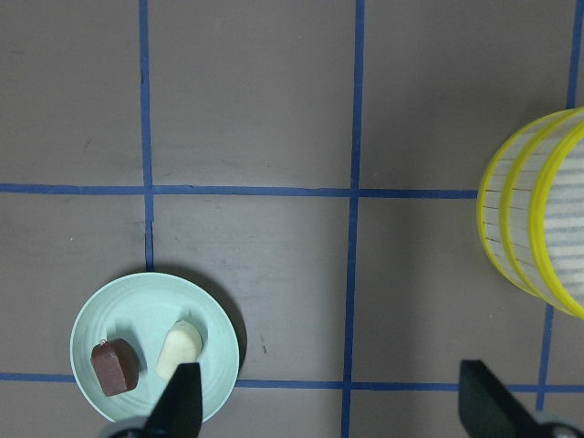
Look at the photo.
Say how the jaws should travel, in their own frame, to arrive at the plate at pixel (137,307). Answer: left 0.202 metres, down 0.084 metres, forward 0.341 metres
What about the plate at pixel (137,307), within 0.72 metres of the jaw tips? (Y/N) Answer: Y
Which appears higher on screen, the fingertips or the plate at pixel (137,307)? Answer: the plate at pixel (137,307)
